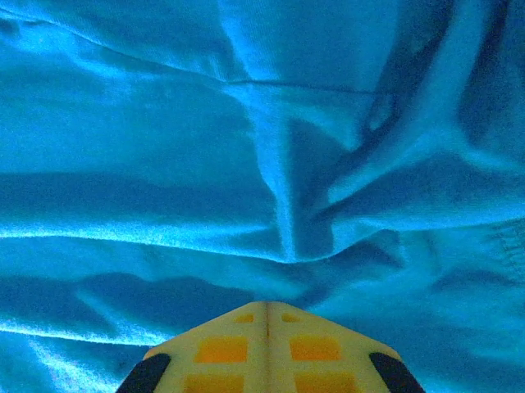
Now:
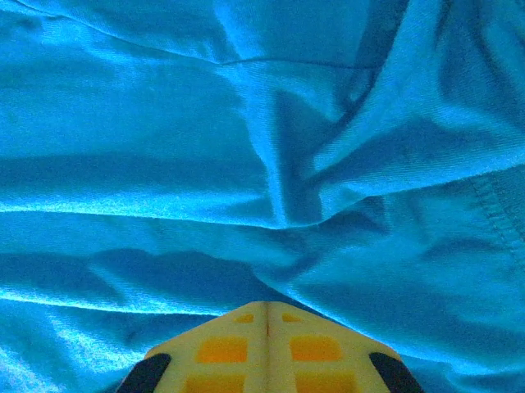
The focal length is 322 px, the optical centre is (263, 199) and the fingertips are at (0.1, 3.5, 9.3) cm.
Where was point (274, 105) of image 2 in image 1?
[288, 135]
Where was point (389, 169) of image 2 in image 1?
[411, 207]
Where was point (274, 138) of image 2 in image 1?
[286, 170]
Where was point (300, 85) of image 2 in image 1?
[318, 114]
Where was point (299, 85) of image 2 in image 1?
[316, 114]
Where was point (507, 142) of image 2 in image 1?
out of view
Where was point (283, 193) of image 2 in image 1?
[293, 225]
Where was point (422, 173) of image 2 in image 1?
[449, 215]
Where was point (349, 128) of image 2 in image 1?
[369, 160]
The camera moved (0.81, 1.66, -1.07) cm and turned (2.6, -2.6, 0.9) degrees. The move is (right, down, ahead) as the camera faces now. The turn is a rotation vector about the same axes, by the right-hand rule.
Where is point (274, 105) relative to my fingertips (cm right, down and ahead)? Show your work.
Same point in image 1: (288, 135)
Lens distortion: small
Without the rotation = (288, 135) rotated by (-2.6, 2.6, -0.9) degrees = (302, 149)
Shift in y = 149 - 105 = 44 px
Pixels from centre = 149 - 199 = -50 px
Depth = (focal length * move down - pixels from centre * move ahead) / shift = (322 * 1.66 - (-50) * (-1.07)) / 44 = (534.52 - 53.5) / 44 = 481.02 / 44 = 10.9 cm
Right of the camera = (x - centre x) * depth / focal length = (274 - 263) * 10.9 / 322 = 0.4 cm
Down from the camera = (y - centre y) * depth / focal length = (105 - 199) * 10.9 / 322 = -3.2 cm
From the fingertips = (right, down, depth) - fingertips = (0.4, -3.2, 10.9) - (0.1, 3.5, 9.3) = (0.3, -6.7, 1.6) cm
Would closing now pinch that exact spot? no
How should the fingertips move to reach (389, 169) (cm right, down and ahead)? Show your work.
Same point in image 1: (411, 207)
Lens distortion: small
Without the rotation = (411, 207) rotated by (-2.6, 2.6, -0.9) degrees = (430, 219)
Shift in y = 219 - 169 = 50 px
Pixels from centre = 219 - 199 = 20 px
Depth = (focal length * move down - pixels from centre * move ahead) / shift = (322 * 1.66 - 20 * (-1.07)) / 50 = (534.52 - (-21.4)) / 50 = 555.92 / 50 = 11.1 cm
Right of the camera = (x - centre x) * depth / focal length = (389 - 263) * 11.1 / 322 = 4.3 cm
Down from the camera = (y - centre y) * depth / focal length = (169 - 199) * 11.1 / 322 = -1.0 cm
From the fingertips = (right, down, depth) - fingertips = (4.3, -1.0, 11.1) - (0.1, 3.5, 9.3) = (4.2, -4.5, 1.8) cm
Would closing now pinch that exact spot? no
